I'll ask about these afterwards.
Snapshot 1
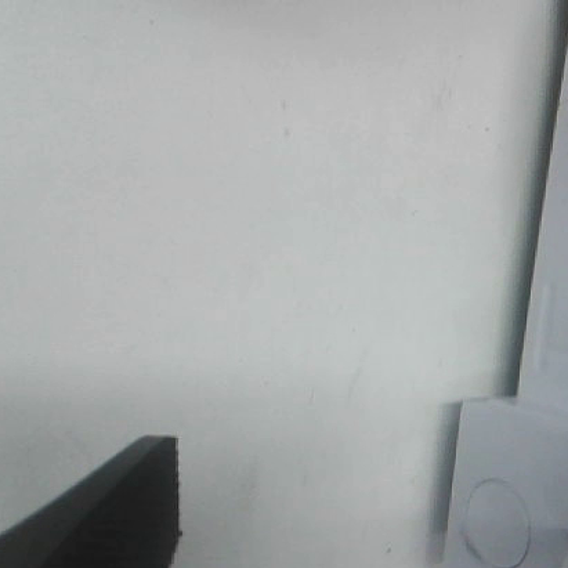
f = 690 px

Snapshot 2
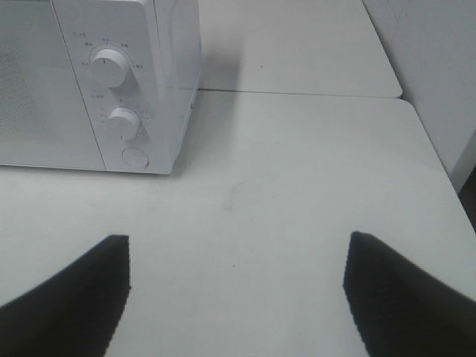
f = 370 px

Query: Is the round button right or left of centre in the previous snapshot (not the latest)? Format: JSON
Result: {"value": "right"}
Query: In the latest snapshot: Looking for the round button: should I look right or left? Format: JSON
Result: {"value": "left"}
